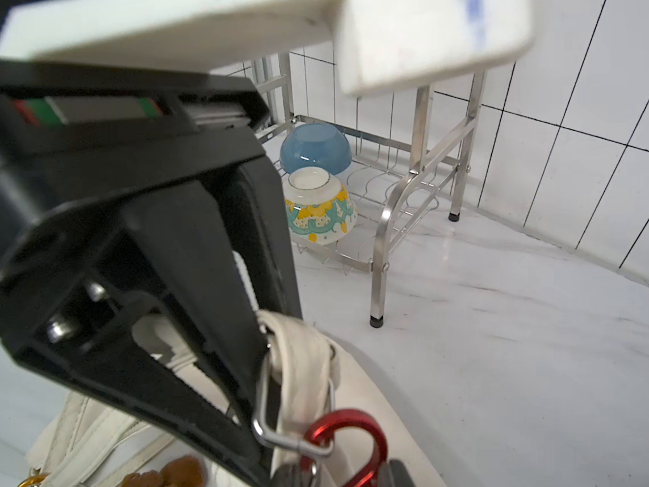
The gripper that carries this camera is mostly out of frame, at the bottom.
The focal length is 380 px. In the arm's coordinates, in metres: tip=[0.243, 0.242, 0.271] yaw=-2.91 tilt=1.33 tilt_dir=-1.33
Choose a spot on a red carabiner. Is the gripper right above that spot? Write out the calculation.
Red carabiner: pixel (346, 418)
Where the gripper would land: (341, 481)
Offset right in the image ≈ 0.002 m
Offset up in the image ≈ 0.007 m
Image right, in the arm's axes = (cos(yaw), sin(yaw)) = (cos(-2.91), sin(-2.91)) = (-0.973, -0.230)
Image up, in the arm's axes = (-sin(yaw), cos(yaw)) = (0.230, -0.973)
Move = offset right × image right + offset up × image up = 0.002 × (-0.973, -0.230) + 0.007 × (0.230, -0.973) = (0.000, -0.007) m
New position = tip + move = (0.243, 0.242) + (0.000, -0.007) = (0.243, 0.235) m
Distance to move = √(0.000² + (-0.007)²) = 0.007 m
Lined up (within 0.02 m)? 0.007 < 0.02, so yes
